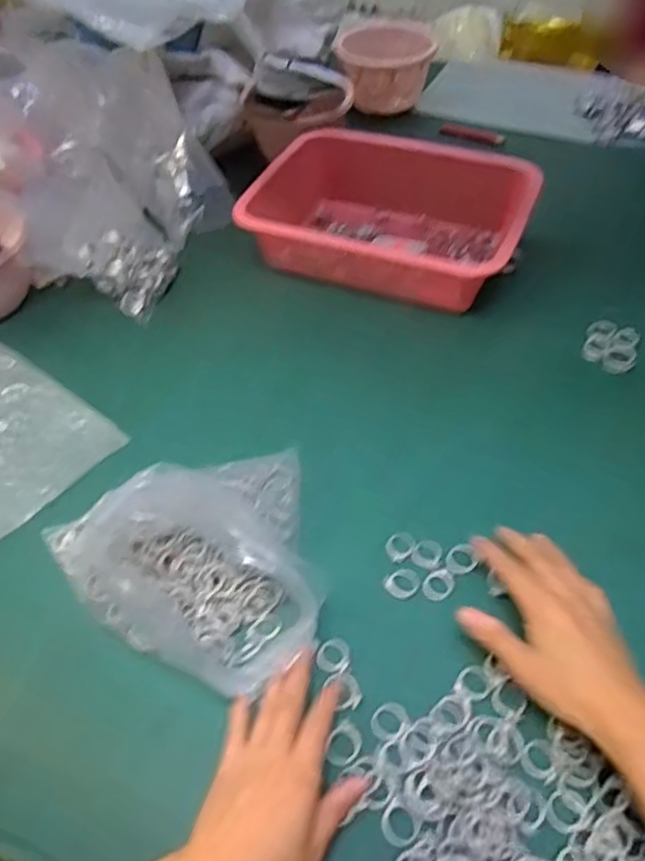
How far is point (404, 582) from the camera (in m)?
0.502
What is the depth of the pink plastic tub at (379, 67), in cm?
99.2
